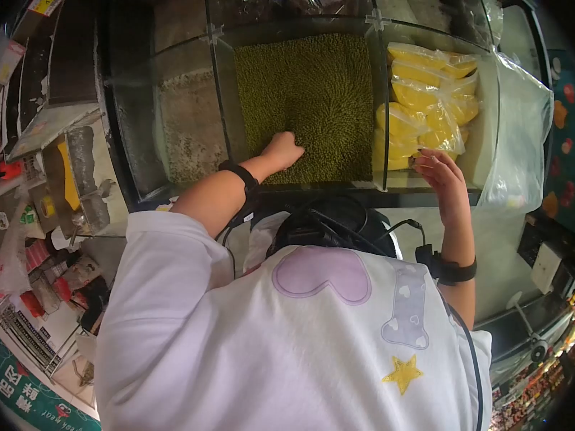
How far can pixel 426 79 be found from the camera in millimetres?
325

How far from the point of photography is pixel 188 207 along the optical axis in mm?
261

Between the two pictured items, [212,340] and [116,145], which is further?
[116,145]

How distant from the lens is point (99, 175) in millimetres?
554

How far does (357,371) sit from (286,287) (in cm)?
8.2

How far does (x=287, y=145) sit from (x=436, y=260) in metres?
0.330

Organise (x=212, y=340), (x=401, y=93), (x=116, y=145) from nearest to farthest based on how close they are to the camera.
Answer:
1. (x=212, y=340)
2. (x=401, y=93)
3. (x=116, y=145)

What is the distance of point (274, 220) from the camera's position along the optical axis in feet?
1.546

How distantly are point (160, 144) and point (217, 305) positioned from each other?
577mm

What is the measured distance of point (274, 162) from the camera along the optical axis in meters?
0.392

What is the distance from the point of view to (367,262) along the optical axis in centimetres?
18.5

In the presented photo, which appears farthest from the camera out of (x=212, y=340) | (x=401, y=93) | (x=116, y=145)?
(x=116, y=145)

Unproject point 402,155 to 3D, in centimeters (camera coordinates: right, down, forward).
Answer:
(26.6, -13.8, 44.9)

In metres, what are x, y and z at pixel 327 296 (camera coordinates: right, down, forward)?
(0.029, 0.057, 0.149)

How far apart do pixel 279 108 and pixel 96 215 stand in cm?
71.4

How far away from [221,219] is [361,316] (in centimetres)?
22.4

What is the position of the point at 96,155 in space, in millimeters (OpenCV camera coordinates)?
(-668, -217, 540)

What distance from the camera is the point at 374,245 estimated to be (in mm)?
293

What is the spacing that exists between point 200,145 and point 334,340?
593 mm

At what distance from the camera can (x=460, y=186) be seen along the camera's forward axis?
0.237 meters

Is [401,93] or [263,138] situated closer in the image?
[401,93]

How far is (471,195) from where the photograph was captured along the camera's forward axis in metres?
0.373
